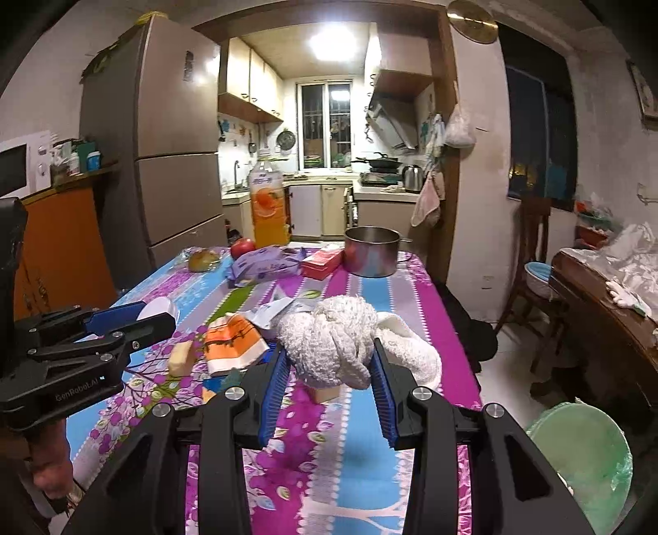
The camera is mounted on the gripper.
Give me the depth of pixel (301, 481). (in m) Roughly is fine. Estimated at 0.19 m.
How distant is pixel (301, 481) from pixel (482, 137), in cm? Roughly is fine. I get 160 cm.
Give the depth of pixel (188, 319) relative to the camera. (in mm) Somewhere near 431 mm.
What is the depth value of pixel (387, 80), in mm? Pixel (387, 80) sits about 1383 mm away.
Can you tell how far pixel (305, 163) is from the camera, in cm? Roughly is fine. 336 cm from the camera.
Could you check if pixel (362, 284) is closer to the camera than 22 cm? no
